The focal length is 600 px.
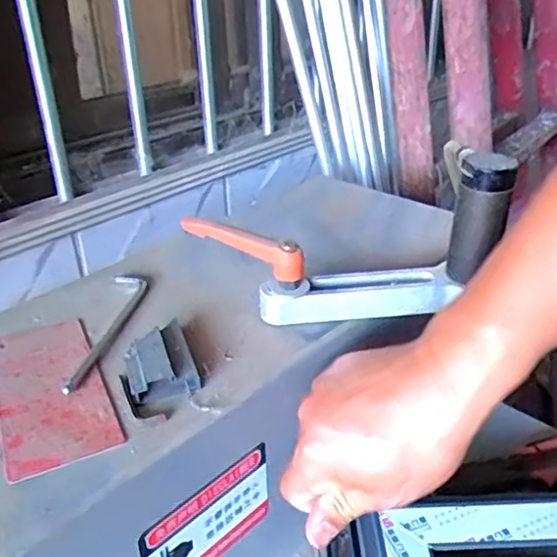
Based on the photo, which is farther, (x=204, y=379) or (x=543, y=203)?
(x=204, y=379)

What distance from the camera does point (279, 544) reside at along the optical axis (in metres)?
0.50

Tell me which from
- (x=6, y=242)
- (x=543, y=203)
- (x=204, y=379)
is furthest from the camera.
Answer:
(x=6, y=242)

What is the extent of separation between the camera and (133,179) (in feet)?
2.78

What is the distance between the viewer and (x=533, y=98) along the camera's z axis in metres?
1.14

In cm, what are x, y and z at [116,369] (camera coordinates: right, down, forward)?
(-10.9, 6.1, 40.2)

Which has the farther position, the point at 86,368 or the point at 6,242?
the point at 6,242

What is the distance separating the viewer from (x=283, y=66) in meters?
1.12

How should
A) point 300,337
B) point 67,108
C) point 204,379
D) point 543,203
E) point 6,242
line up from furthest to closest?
point 67,108
point 6,242
point 300,337
point 204,379
point 543,203

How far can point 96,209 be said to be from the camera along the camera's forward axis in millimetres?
799

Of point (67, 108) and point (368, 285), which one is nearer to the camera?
point (368, 285)

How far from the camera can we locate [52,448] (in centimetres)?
34.3

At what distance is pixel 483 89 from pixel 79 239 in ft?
1.91

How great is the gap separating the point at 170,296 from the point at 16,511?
212 mm

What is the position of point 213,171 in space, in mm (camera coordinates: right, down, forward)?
(-100, -165, 924)

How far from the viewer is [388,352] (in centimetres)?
39.6

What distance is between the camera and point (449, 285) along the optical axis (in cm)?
44.3

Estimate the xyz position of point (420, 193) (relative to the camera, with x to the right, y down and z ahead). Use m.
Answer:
(0.223, -0.134, 0.945)

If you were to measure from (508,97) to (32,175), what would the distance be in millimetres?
871

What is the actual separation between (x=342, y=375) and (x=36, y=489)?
0.19 meters

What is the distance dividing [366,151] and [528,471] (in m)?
0.58

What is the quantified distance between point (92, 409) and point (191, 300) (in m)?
0.14

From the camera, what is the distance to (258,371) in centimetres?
40.1
